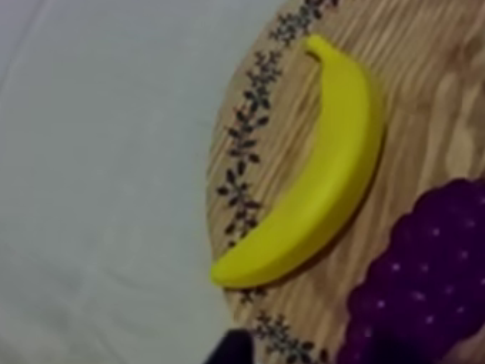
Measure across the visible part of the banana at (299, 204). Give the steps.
Actual size ≈ 13.3 cm
Edge pixels: (268, 281), (357, 64)
Size in the image = √((357 - 268)² + (281 - 64)²) = 235 px
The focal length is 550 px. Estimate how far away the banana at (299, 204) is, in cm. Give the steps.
Distance from the camera = focal length · actual size / size in the image = 550 · 13.3 / 235 = 31.1 cm
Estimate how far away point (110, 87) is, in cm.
40.3
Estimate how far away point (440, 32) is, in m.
0.315
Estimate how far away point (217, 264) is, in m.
0.309
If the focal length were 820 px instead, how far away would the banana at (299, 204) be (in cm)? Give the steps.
Distance from the camera = focal length · actual size / size in the image = 820 · 13.3 / 235 = 46.4 cm
